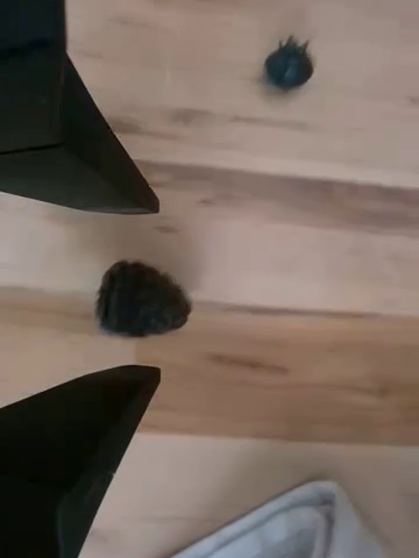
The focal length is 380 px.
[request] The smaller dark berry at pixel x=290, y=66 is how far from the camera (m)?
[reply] 0.116 metres
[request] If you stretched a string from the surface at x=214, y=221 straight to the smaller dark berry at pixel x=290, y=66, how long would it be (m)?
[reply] 0.054 metres
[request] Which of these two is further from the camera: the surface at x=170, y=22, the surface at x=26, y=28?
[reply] The surface at x=170, y=22
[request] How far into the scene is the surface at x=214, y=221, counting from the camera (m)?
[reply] 0.124 metres
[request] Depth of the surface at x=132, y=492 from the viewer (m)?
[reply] 0.125 metres
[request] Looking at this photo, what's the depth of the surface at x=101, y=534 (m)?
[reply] 0.125 metres
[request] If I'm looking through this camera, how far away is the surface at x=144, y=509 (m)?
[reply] 0.126 metres
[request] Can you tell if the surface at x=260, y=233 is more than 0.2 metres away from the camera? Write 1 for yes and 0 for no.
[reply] 0
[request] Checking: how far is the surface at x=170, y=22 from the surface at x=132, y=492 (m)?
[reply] 0.155 metres
